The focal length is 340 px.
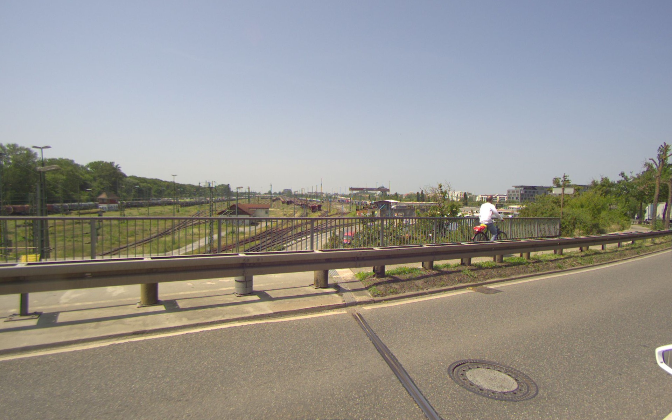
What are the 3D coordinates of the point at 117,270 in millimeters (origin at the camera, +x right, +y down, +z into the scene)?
(-2769, 698, 4317)

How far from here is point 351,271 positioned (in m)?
7.46

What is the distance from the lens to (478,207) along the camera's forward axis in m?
10.3

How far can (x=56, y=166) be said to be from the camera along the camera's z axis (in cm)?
1419

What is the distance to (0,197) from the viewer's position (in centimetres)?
4546

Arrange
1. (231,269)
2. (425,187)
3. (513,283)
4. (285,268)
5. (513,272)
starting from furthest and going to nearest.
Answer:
(425,187) > (513,272) > (513,283) > (285,268) > (231,269)

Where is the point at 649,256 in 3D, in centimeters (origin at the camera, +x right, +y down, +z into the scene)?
(1081, 147, 1200)

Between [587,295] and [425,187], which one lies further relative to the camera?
[425,187]

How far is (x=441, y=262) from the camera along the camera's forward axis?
26.6 feet

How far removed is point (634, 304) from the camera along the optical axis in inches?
233

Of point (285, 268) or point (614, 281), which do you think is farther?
point (614, 281)

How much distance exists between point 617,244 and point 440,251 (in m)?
11.5

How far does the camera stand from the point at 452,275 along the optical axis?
284 inches

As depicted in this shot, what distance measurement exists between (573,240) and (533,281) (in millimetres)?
4597

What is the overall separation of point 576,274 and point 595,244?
6.01 metres

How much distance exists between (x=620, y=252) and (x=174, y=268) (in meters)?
14.7

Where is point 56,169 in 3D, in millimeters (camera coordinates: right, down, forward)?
(-11727, -1723, 14313)

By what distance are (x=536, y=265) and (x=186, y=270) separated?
8.38 metres

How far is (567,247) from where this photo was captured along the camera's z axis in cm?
1229

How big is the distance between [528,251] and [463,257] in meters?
3.93

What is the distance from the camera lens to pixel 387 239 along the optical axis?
496 inches

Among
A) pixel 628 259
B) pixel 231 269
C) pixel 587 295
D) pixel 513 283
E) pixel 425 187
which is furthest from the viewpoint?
pixel 425 187

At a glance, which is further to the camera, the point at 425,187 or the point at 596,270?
the point at 425,187
